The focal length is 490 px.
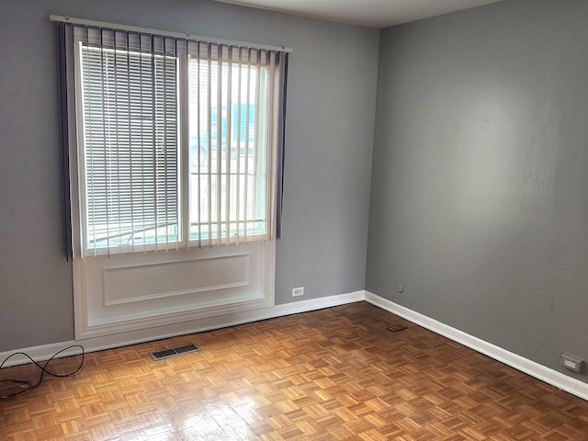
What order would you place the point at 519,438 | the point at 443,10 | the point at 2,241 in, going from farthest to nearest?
the point at 443,10 > the point at 2,241 > the point at 519,438

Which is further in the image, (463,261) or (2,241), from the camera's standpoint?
(463,261)

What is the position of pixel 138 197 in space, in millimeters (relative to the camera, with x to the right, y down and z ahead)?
(-1090, -158, 3463)

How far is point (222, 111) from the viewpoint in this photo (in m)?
3.67

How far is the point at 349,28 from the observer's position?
4254mm

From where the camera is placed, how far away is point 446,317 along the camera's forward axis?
397cm

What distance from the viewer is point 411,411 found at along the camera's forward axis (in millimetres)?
2855

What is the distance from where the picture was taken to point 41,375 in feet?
10.2

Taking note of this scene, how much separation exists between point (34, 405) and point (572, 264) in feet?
10.8

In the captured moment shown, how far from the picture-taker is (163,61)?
3.43 m

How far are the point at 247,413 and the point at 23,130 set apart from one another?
86.9 inches

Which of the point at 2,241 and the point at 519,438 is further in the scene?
the point at 2,241

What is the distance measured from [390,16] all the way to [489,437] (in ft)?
10.1

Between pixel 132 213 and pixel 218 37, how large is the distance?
4.71 feet

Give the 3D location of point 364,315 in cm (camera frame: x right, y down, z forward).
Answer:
(62, 84, 439)

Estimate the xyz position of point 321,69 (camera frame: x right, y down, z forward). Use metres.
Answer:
(0.23, -1.27, 4.17)

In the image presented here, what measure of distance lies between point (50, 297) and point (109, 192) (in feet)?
2.62

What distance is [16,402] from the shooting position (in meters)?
2.79

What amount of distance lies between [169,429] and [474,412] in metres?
1.72

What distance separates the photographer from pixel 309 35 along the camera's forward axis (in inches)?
160

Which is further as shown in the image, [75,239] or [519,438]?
[75,239]

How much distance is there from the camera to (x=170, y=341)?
12.2 feet

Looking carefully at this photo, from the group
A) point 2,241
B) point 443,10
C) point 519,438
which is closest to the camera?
point 519,438
